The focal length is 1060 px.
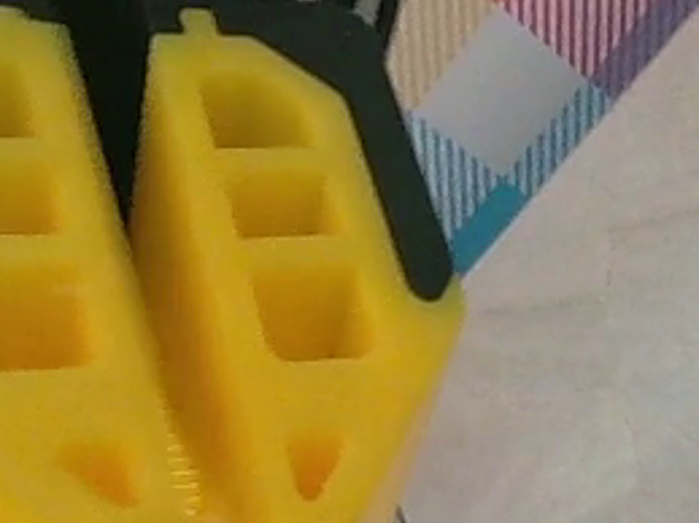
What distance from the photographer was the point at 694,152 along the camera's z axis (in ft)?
2.01

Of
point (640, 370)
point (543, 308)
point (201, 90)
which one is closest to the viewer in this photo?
point (201, 90)

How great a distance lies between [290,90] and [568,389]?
0.50m

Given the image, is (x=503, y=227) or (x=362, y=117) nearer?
(x=362, y=117)

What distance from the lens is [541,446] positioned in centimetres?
57.6

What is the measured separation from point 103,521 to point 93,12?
69mm

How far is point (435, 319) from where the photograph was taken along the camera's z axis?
3.86 inches

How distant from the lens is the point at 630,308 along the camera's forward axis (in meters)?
0.58

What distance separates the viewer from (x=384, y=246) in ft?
0.33

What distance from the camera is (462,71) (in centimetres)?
75.4

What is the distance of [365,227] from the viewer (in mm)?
102

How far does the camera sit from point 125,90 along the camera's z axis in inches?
4.93

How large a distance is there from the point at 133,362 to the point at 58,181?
0.062 ft

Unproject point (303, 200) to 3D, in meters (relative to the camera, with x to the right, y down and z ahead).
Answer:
(-0.005, -0.006, 0.104)

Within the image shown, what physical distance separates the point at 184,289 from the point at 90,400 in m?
0.02

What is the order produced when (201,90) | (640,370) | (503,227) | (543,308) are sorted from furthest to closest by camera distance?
1. (503,227)
2. (543,308)
3. (640,370)
4. (201,90)

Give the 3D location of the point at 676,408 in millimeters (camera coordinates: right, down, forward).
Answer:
(152, 70, 515)

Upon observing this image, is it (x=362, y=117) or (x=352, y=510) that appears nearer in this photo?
(x=352, y=510)

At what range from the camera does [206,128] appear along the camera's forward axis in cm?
10.2

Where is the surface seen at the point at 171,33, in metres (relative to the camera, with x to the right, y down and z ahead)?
(-0.018, -0.023, 0.110)

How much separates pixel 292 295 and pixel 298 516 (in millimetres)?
22
